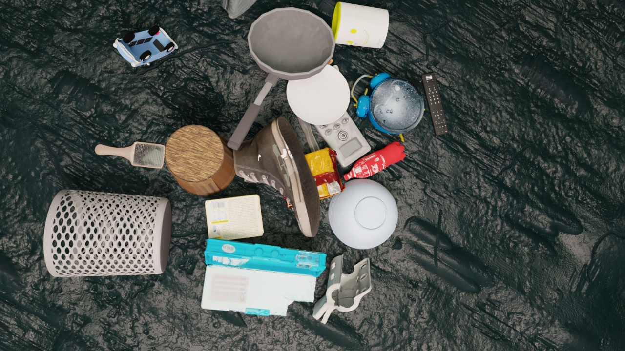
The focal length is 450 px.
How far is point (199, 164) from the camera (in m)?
0.776
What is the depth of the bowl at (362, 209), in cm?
92.2
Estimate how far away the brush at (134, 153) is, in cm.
90.0
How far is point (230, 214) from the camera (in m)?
0.864
